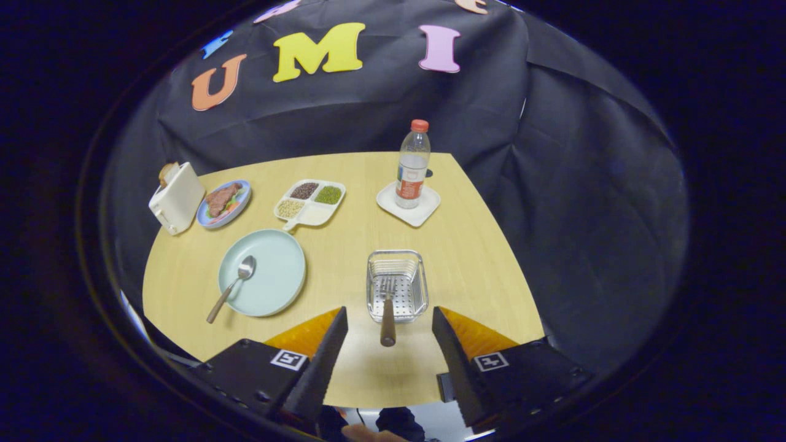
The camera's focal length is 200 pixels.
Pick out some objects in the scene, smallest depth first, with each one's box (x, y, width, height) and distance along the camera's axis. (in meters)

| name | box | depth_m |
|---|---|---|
| spoon with wooden handle | [207, 255, 48, 69] | 0.298 |
| light blue plate | [218, 229, 88, 87] | 0.306 |
| metal wire basket | [367, 250, 62, 73] | 0.308 |
| plastic bottle | [395, 119, 35, 90] | 0.341 |
| white divided dish | [273, 179, 73, 52] | 0.425 |
| white divided dish | [376, 181, 65, 46] | 0.486 |

